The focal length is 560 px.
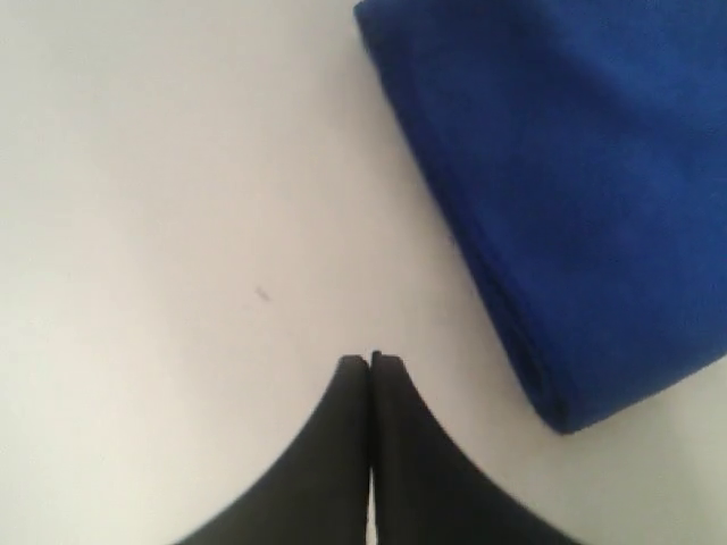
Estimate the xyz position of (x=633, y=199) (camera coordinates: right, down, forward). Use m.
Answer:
(0.106, -0.019, 0.219)

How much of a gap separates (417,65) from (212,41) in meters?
0.08

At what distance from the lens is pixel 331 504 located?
0.07 m

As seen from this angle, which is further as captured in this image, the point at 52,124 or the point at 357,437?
the point at 52,124

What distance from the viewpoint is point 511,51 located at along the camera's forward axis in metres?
0.21

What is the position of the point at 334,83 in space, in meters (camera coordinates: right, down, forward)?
(-0.011, -0.064, 0.219)

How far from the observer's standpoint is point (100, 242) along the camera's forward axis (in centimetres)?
20.1

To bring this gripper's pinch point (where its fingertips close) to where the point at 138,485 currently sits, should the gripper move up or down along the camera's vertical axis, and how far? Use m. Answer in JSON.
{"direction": "down", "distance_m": 0.051}

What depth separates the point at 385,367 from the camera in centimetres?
10.7

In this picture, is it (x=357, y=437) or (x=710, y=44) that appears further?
(x=710, y=44)

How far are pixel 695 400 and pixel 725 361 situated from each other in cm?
2.2

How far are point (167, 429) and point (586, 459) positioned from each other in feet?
0.54

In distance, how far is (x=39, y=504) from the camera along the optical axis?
0.19m

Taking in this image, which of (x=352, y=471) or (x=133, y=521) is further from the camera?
(x=133, y=521)

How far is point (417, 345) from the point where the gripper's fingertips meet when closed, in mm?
100

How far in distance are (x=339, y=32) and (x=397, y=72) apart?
0.104ft

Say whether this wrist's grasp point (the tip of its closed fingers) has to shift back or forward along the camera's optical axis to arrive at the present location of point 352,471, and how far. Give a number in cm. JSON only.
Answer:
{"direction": "back", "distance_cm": 4.5}

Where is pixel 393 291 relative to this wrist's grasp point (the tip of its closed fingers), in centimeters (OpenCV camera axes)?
(1.1, -1.5, 9.8)

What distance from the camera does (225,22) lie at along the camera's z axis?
214mm

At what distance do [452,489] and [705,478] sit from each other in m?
0.22

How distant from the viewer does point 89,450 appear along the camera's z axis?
0.20 metres

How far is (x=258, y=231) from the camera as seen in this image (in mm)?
210

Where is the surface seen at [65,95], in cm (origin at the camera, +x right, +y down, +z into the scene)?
(-10.6, -5.4, 20.2)

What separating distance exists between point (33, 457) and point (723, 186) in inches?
10.84

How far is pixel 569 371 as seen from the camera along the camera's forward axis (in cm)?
20.9
